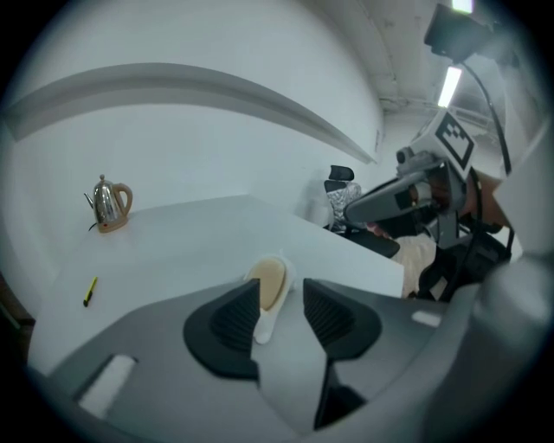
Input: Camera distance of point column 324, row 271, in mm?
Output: Around 316 millimeters.
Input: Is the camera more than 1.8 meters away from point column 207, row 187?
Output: nope
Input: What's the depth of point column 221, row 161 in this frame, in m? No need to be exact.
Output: Around 0.76 meters.
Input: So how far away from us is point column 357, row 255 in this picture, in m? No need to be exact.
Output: It's about 0.38 meters away.
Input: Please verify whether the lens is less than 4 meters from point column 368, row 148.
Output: yep
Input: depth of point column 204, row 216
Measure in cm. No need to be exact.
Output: Approximately 54 centimeters.
